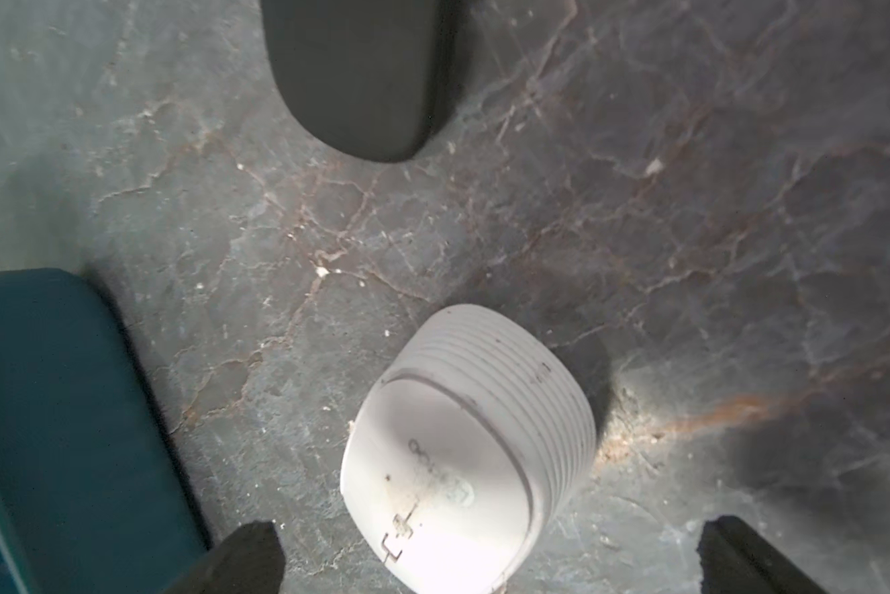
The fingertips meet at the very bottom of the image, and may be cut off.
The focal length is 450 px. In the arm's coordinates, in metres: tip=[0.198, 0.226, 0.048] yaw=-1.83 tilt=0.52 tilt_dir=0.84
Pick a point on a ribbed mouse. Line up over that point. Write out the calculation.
Ribbed mouse: pixel (467, 470)
Where the gripper would land: (518, 521)
Offset right in the picture ≈ -0.011 m
Offset up in the picture ≈ 0.011 m
Picture right, in the arm's axes = (cos(yaw), sin(yaw)) = (cos(-1.83), sin(-1.83)) = (-0.256, -0.967)
Picture up, in the arm's axes = (-sin(yaw), cos(yaw)) = (0.967, -0.256)
Move = offset right × picture right + offset up × picture up = -0.011 × (-0.256, -0.967) + 0.011 × (0.967, -0.256) = (0.013, 0.008) m
Target = tip + move = (0.198, 0.226) + (0.013, 0.008) = (0.211, 0.234) m
Distance to move = √(0.013² + 0.008²) = 0.015 m
Already lined up (within 0.02 m)? 0.015 < 0.02, so yes
